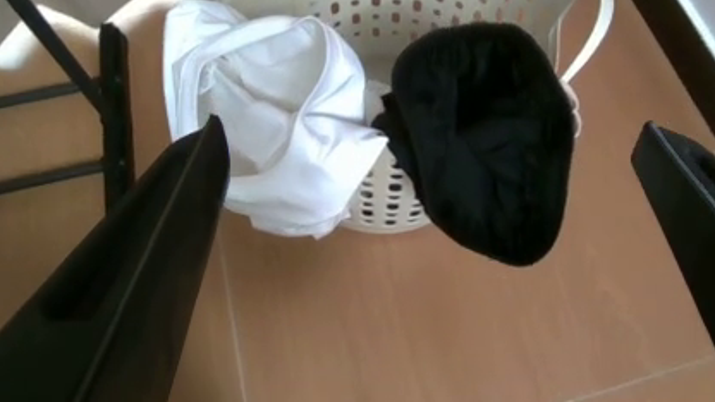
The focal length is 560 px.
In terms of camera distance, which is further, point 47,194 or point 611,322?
point 47,194

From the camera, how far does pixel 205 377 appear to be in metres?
0.78

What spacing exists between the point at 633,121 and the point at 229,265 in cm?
70.1

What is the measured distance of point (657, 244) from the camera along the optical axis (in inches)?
32.41

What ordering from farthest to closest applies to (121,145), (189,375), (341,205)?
(121,145) > (189,375) > (341,205)

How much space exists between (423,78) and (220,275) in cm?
46.2

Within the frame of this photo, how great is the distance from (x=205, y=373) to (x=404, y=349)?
27.2cm

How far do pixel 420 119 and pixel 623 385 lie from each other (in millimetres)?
517

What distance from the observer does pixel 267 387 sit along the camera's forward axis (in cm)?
76.9

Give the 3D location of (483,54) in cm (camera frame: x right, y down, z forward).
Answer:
(12.4, -14.3, 52.7)

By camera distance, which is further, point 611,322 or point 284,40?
point 611,322

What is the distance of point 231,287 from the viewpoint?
32.50 inches

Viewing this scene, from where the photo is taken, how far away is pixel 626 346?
0.77m

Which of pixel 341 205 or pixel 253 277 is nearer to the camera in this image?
pixel 341 205

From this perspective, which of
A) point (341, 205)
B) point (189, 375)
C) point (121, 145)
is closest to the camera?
point (341, 205)

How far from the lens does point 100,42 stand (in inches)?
38.78

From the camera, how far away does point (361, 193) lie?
0.68m

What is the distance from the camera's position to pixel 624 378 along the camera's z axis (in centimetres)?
75.5

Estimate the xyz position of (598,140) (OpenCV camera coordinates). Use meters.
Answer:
(0.407, -0.103, 0.905)

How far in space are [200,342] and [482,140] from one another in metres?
0.50

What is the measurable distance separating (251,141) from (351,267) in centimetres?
31.9

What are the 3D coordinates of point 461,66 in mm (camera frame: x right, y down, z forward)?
(103, -133, 535)

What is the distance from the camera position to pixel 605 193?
2.835 feet
